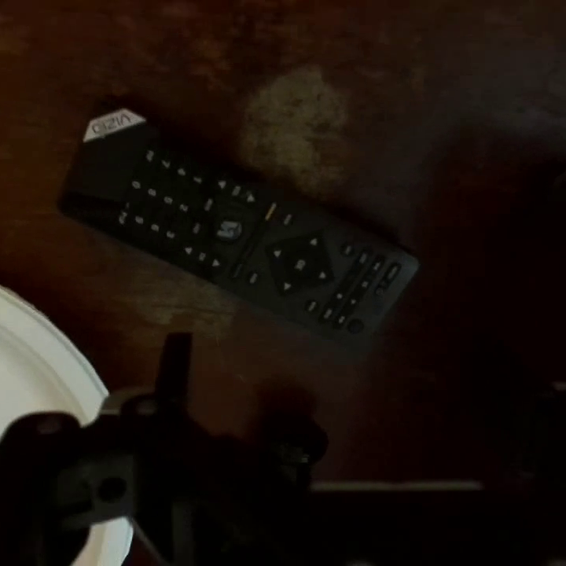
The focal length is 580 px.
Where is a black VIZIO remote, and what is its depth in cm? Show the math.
Location: (184, 207)
Edges: (78, 153), (394, 302)
Size in pixels = sqrt((394 - 78)^2 + (302 - 153)^2) = 349 px
True size ≈ 16.3 cm
Distance from the camera = focal length * true size / size in pixels = 580 * 16.3 / 349 = 27.1 cm
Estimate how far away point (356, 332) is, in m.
0.290
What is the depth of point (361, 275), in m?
0.274
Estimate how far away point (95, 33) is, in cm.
25.0
